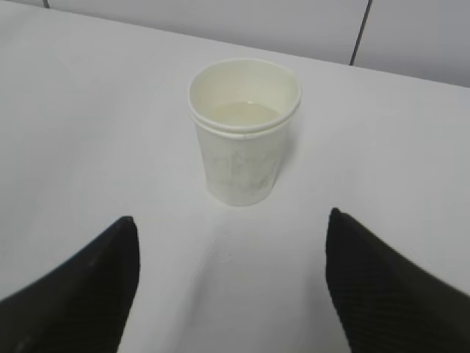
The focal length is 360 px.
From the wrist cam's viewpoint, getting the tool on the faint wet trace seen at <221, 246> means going down.
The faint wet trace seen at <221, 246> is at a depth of 25 cm.
